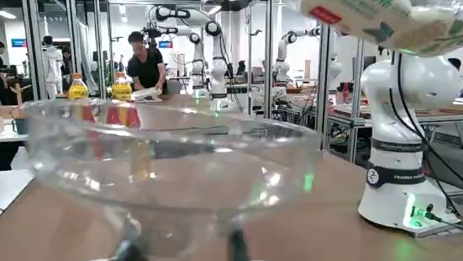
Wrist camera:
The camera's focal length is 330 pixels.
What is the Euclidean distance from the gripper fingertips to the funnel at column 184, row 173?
I'd put it at 5.5 centimeters.
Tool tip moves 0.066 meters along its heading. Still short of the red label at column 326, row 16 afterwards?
yes
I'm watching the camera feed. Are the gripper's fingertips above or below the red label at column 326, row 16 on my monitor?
In the image, the gripper's fingertips are below the red label at column 326, row 16.
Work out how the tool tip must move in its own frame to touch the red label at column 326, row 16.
Using the gripper's own axes, the move from the fingertips to the red label at column 326, row 16 is 11.5 centimeters right, 14.0 centimeters up and 15.4 centimeters forward.
